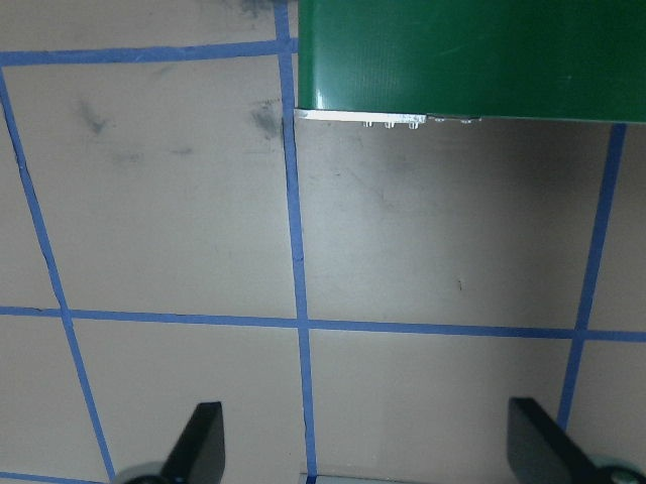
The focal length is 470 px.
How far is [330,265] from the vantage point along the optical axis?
0.408 meters

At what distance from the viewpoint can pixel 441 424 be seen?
456mm

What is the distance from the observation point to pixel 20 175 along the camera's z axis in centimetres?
41.7

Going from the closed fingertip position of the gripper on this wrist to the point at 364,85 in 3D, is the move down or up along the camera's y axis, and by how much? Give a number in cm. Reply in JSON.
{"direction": "up", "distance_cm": 15.3}

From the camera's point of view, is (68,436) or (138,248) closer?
(138,248)

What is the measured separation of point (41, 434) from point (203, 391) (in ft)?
0.733

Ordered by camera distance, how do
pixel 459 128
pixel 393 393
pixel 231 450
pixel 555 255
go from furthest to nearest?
pixel 231 450 → pixel 393 393 → pixel 555 255 → pixel 459 128

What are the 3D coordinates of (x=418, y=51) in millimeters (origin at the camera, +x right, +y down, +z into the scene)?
(53, -111, 272)

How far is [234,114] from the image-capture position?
14.56 inches

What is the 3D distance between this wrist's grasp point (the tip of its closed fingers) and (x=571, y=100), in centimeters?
21.8

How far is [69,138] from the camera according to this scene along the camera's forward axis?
0.396 meters

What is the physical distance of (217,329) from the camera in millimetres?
450

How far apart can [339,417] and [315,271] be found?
0.163 meters

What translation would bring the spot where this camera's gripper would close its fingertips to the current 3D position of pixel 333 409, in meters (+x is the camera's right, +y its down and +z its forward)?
(-0.006, 0.111, 0.308)

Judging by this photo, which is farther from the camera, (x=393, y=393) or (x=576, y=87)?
(x=393, y=393)

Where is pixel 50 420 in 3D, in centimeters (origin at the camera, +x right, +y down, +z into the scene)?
(-31.5, 20.5, 53.0)

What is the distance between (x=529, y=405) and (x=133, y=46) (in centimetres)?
36.5

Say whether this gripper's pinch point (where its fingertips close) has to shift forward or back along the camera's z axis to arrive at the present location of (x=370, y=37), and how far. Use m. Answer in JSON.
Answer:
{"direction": "forward", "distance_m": 0.113}

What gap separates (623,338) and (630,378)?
0.043 metres

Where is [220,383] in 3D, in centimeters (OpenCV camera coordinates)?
(-10.9, 14.5, 47.5)

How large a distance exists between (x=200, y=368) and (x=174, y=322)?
0.184ft

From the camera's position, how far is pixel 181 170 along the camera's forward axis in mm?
394

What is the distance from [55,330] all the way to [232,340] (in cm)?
19.0

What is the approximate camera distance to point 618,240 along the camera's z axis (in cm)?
36.6

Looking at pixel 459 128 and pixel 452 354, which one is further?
pixel 452 354

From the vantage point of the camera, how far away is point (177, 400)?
1.614 feet

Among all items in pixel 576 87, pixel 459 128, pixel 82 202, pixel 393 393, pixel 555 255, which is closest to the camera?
pixel 576 87
